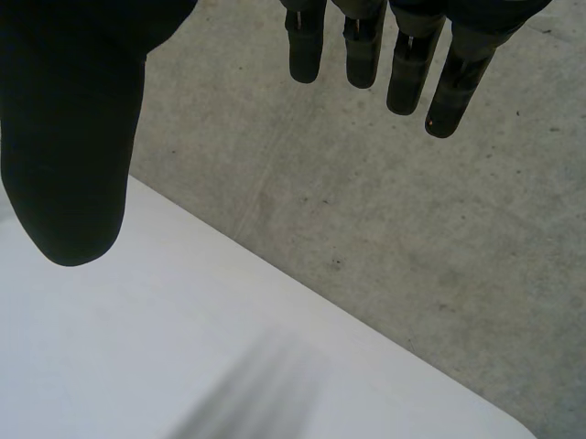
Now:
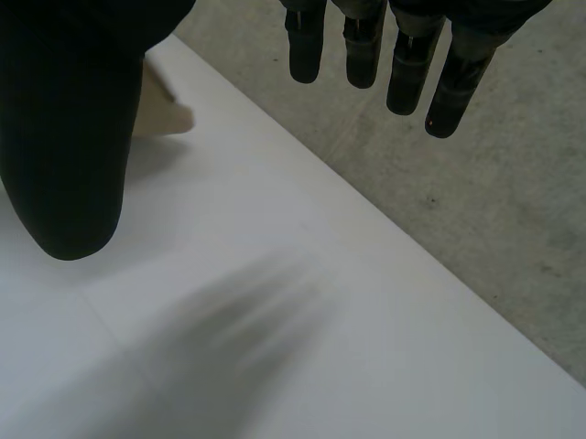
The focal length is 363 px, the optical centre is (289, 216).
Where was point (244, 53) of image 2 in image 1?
[142, 148]
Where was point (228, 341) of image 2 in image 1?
out of view
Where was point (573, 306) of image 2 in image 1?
[471, 335]
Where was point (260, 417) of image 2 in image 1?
out of view
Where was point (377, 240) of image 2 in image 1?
[293, 309]
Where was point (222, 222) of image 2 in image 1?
[131, 330]
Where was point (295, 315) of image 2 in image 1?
[214, 414]
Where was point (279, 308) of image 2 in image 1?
[197, 410]
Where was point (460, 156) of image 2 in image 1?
[352, 219]
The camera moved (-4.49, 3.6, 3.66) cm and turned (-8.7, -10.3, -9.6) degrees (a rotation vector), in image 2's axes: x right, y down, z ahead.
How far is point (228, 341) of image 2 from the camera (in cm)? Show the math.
Match in image 1: out of view, so can't triangulate
Estimated depth ≈ 34.8 cm
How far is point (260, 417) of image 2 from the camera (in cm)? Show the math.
Match in image 1: out of view, so can't triangulate
Estimated depth ≈ 30.6 cm
